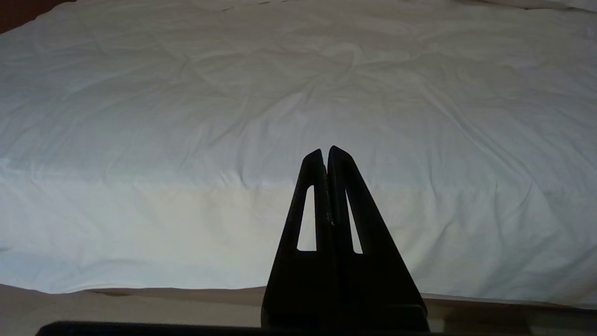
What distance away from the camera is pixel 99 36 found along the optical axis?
2.202 feet

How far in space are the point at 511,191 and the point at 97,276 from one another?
26.03 inches

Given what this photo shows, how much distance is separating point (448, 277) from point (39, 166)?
0.60m

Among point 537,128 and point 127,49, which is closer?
point 537,128

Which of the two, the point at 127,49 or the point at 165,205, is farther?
the point at 127,49

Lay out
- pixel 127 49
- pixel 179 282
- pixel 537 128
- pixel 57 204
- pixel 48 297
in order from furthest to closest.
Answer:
pixel 48 297, pixel 127 49, pixel 179 282, pixel 57 204, pixel 537 128

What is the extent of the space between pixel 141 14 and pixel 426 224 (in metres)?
0.83

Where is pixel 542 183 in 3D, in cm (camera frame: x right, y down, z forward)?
(28.7, 1.1, 35.3)

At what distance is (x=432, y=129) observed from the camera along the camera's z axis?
39.8 centimetres

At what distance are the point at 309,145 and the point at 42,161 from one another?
367 mm

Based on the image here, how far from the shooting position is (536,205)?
1.172 ft

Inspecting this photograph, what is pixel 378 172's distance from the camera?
0.38m

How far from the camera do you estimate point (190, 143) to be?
0.41 metres

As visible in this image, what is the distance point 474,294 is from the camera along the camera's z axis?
476 millimetres

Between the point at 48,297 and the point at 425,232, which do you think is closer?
the point at 425,232

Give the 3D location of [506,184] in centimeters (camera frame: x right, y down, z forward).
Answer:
(24.8, 1.2, 35.7)

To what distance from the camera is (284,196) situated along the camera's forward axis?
390 millimetres

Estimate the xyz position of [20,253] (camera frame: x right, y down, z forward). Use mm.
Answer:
(-492, 140, 533)

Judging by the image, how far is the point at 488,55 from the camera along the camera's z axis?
549 millimetres

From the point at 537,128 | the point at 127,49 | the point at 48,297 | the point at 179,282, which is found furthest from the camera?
the point at 48,297

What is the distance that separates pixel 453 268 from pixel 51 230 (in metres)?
0.62

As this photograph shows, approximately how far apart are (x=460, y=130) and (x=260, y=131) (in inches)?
10.39

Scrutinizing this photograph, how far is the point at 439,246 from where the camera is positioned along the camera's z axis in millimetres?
407
